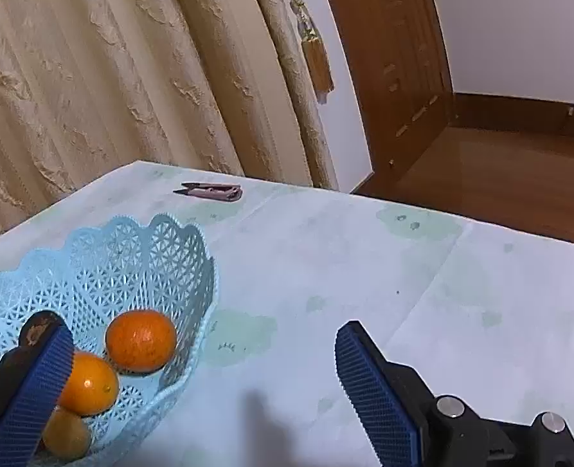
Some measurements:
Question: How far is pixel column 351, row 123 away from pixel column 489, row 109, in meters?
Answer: around 1.196m

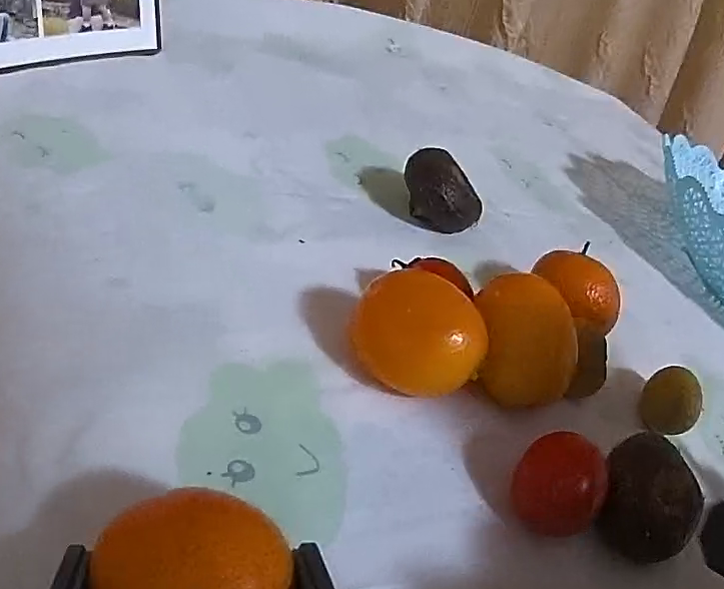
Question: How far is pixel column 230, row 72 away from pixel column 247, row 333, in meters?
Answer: around 0.249m

